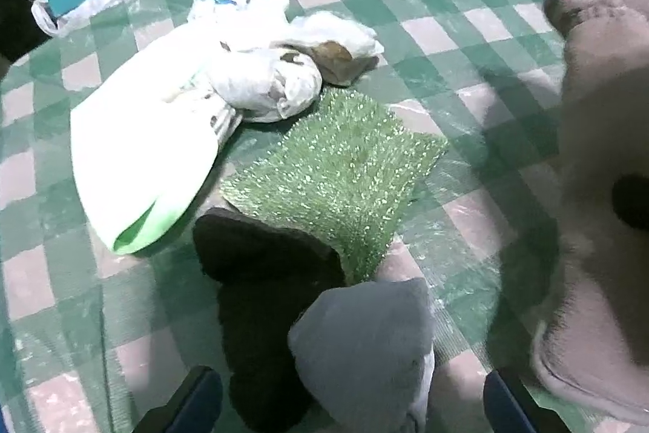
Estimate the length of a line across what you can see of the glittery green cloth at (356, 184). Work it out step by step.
Actual size ≈ 7.0 cm
Opposite edges: (284, 137), (401, 214)
Size in the image = sqrt((401 - 284)^2 + (214 - 137)^2) = 140 px
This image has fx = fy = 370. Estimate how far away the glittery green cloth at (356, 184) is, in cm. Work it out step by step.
Distance from the camera = focal length * actual size / size in the image = 370 * 7.0 / 140 = 18.5 cm
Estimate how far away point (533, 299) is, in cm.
17.3
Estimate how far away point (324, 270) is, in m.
0.141
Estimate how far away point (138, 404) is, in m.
0.138
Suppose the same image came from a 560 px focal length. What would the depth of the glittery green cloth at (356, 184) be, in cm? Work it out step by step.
Distance from the camera = focal length * actual size / size in the image = 560 * 7.0 / 140 = 28.0 cm
